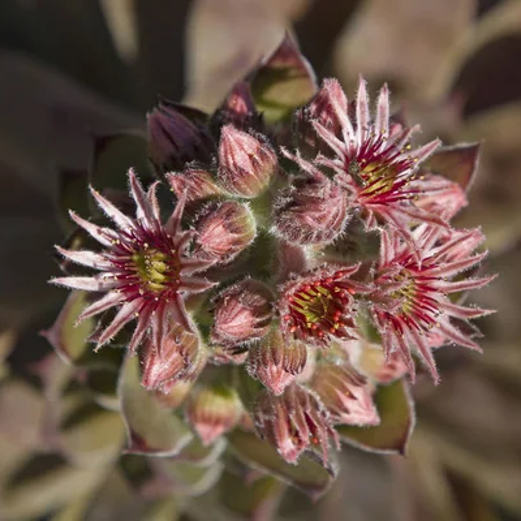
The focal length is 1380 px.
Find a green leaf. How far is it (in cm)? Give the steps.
Location: (280, 468)
Endpoints: (228, 439), (332, 482)
Apparent size = √((332 − 228)² + (482 − 439)²) = 113 px
Real size ≈ 1.7 cm
Depth = focal length × real size / apparent size = 1380 × 1.7 / 113 = 20.8 cm
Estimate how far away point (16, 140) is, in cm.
25.7
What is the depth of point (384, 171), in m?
0.189
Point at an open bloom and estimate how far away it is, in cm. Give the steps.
Location: (138, 268)
Endpoints: (129, 172), (154, 349)
Apparent size = √((154 − 129)² + (349 − 172)²) = 179 px
Real size ≈ 2.4 cm
Depth = focal length × real size / apparent size = 1380 × 2.4 / 179 = 18.5 cm
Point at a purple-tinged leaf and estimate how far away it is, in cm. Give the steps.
Location: (283, 82)
Endpoints: (268, 121), (296, 43)
Apparent size = √((296 − 268)² + (121 − 43)²) = 83 px
Real size ≈ 1.3 cm
Depth = focal length × real size / apparent size = 1380 × 1.3 / 83 = 21.6 cm
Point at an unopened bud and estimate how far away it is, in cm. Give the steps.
Location: (295, 423)
Endpoints: (257, 404), (337, 444)
Apparent size = √((337 − 257)² + (444 − 404)²) = 89 px
Real size ≈ 1.3 cm
Depth = focal length × real size / apparent size = 1380 × 1.3 / 89 = 20.2 cm
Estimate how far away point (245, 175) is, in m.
0.191
